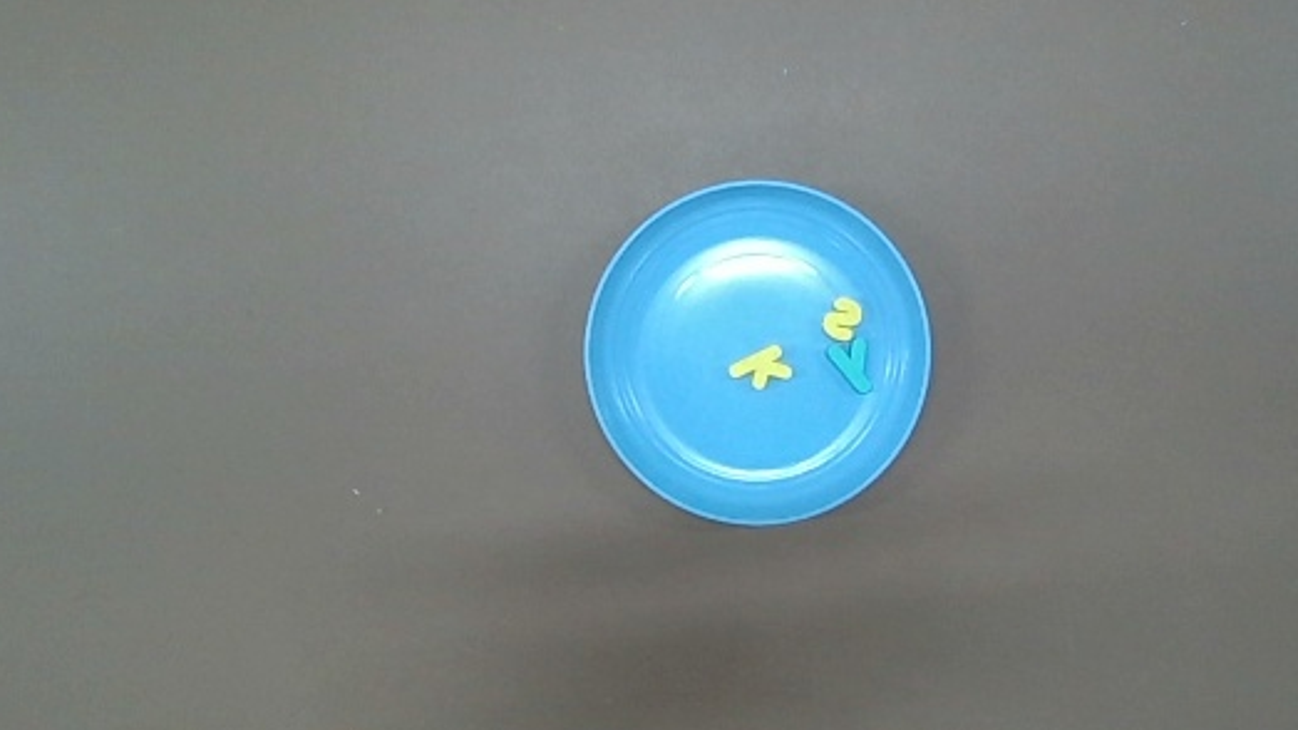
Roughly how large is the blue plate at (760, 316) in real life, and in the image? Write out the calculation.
Real span ≈ 19.6 cm
Opposite edges: (758, 182), (758, 525)
Span in the image = 525 - 182 = 343 px
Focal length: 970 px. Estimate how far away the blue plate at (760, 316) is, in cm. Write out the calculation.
Distance from the camera = focal length * real span / span in the image = 970 * 19.6 / 343 = 55.4 cm
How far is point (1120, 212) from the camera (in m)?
0.563
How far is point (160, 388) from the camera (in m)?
0.581
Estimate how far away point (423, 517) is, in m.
0.586
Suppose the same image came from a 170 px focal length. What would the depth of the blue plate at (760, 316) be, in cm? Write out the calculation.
Distance from the camera = focal length * real span / span in the image = 170 * 19.6 / 343 = 9.7 cm
